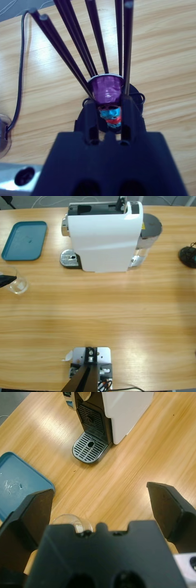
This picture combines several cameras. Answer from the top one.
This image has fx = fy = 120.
### If you stretched a string from the surface at <87, 15> straight to the purple capsule @ <106, 88>, how long would it be?
about 13.1 inches

### Estimate depth: the purple capsule @ <106, 88>.
about 4.1 inches

### Guess how far the surface at <164, 24> is from the lens.
about 11.5 inches

